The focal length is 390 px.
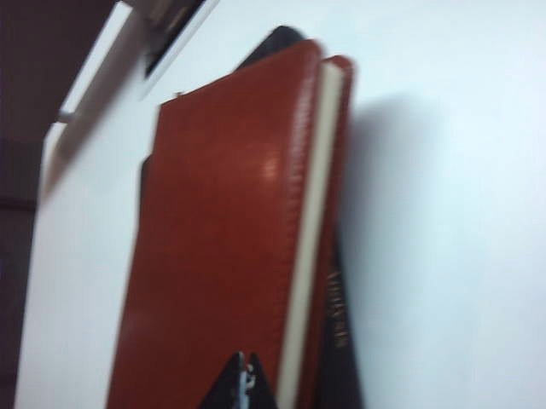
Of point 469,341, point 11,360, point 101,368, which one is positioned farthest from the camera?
point 11,360

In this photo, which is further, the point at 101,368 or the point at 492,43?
the point at 101,368

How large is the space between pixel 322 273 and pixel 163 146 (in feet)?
0.420

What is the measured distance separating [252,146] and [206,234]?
0.144 feet

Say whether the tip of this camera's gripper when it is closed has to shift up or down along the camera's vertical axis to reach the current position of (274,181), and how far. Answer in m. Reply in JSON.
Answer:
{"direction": "up", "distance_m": 0.045}

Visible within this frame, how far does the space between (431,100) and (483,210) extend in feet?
0.155

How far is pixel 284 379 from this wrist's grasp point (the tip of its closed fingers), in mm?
38

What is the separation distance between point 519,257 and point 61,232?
0.618m

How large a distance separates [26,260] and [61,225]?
246.8cm

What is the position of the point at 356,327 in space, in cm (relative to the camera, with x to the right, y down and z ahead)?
(3.2, 5.1, 15.8)

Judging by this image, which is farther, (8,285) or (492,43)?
(8,285)

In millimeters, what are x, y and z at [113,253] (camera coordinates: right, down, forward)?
(-169, 51, 399)

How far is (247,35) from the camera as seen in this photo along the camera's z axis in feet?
0.860

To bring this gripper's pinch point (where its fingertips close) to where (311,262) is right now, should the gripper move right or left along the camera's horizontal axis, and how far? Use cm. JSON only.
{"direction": "right", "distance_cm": 2.1}

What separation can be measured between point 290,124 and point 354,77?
0.098ft

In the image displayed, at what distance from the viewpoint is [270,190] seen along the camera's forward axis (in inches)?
5.43

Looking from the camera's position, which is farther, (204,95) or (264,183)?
(204,95)

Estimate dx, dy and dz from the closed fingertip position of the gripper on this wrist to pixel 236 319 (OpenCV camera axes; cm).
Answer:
(-0.6, 0.5, 4.5)

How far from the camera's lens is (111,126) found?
18.59 inches

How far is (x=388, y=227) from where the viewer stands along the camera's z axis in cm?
15.4

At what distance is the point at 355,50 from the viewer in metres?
0.183

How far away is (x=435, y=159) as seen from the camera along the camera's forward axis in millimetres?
143

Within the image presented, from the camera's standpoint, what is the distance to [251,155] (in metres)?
0.150

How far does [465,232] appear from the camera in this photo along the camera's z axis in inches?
5.16

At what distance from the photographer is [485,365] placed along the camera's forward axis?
0.394 feet

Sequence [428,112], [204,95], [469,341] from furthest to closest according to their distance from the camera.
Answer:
[204,95] > [428,112] > [469,341]

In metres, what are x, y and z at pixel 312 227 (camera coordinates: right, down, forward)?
(0.012, 0.008, 0.132)
